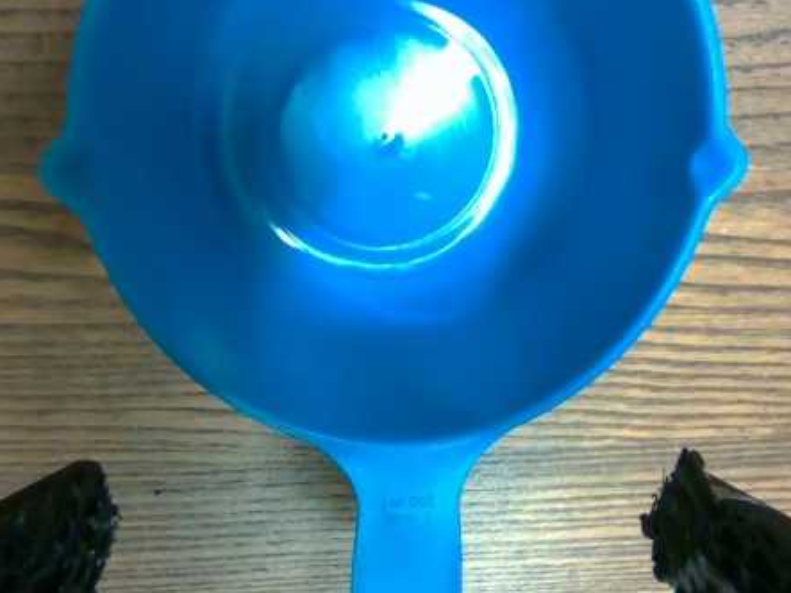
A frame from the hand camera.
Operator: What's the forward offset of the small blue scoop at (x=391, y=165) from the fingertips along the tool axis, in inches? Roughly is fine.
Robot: 2in
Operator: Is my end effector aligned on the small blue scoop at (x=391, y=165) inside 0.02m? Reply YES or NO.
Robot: NO
